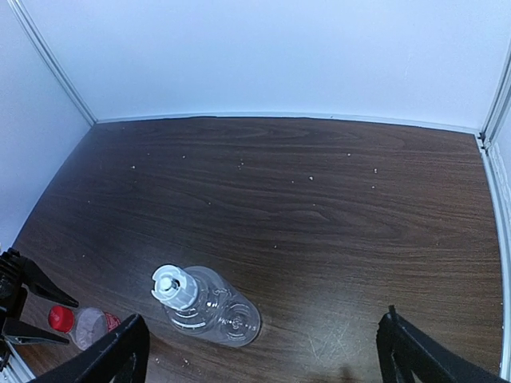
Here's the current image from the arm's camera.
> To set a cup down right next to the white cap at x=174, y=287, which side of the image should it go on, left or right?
left
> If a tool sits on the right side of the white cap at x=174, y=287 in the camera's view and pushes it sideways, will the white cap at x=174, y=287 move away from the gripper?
yes
